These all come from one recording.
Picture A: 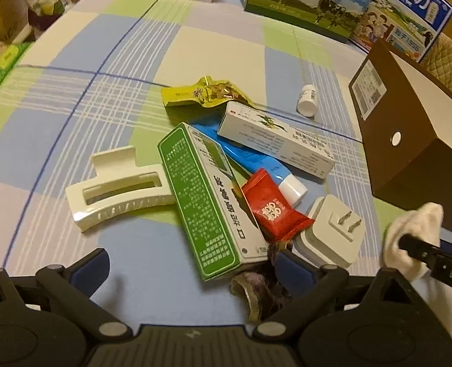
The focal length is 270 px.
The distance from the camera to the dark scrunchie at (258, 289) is 17 centimeters.
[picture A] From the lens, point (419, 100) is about 25 centimeters away.
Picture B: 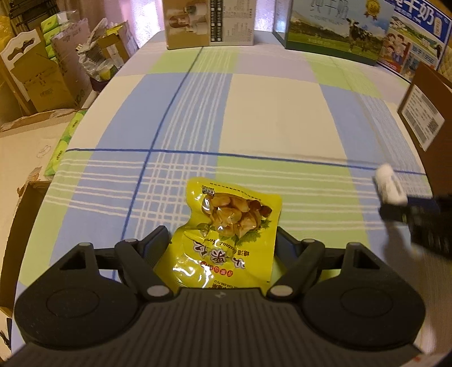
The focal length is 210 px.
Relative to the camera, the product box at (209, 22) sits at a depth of 33 centimeters.
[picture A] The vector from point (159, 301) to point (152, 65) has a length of 28 centimeters.
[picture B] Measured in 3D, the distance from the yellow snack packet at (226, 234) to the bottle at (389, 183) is 17 centimeters.
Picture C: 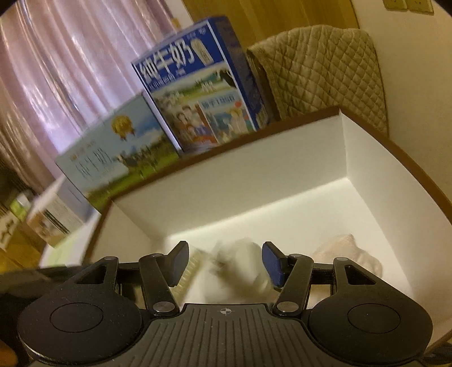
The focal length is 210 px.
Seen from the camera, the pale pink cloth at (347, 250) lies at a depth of 15 centimeters.
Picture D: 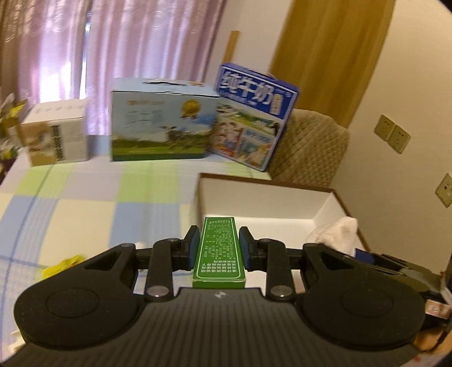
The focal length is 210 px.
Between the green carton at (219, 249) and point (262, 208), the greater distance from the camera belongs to point (262, 208).
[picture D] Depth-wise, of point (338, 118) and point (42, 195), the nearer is point (42, 195).
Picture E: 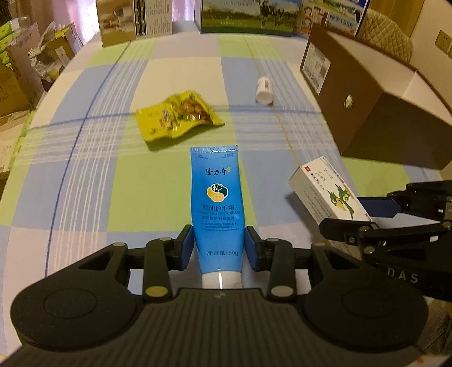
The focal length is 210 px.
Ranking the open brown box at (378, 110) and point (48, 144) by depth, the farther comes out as point (48, 144).
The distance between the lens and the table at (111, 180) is 22 centimeters.
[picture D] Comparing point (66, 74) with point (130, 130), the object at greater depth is point (66, 74).
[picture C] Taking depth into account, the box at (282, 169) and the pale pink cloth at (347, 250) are 14 centimeters apart.
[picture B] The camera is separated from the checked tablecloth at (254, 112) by 25 centimeters.
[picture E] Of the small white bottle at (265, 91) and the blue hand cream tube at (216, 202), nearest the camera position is the blue hand cream tube.
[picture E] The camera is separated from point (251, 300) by 6 centimeters.
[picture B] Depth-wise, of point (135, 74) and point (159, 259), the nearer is point (159, 259).
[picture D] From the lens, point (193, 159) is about 63 centimeters away.
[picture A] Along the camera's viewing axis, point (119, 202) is 19 centimeters out.
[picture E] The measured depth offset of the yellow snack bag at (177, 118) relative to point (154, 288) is 20 centimeters.
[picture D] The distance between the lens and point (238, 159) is 67 centimeters.
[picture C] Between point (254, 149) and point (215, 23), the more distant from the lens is point (215, 23).
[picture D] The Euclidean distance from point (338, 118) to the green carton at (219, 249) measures 92 centimeters.
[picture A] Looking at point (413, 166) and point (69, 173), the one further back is point (413, 166).
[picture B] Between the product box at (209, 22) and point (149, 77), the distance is 17 centimeters.
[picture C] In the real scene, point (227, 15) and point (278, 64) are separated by 18 centimeters, point to point.
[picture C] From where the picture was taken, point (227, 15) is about 38 centimeters away.
